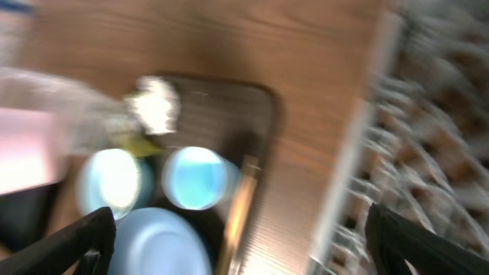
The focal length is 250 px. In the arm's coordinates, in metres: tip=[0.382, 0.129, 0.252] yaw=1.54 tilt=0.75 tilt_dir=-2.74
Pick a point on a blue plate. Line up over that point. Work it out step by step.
Blue plate: pixel (158, 247)
Spot straight below the gripper: (314, 205)
Error right in the image ≈ -0.249 m
Error up in the image ≈ -0.069 m
Image right, in the arm's axes = (cos(yaw), sin(yaw)) = (cos(1.54), sin(1.54)) = (0.031, 1.000)
Image up, in the arm's axes = (-sin(yaw), cos(yaw)) = (-1.000, 0.031)
Move = error right × image right + error up × image up = -0.249 × (0.031, 1.000) + (-0.069) × (-1.000, 0.031) = (0.061, -0.251) m
Goal = tip + move = (0.382, 0.129) + (0.061, -0.251) = (0.443, -0.122) m
Distance to move = √(0.061² + (-0.251)²) = 0.258 m
Lined up before moving (within 0.02 m)? 0.258 ≥ 0.02, so no
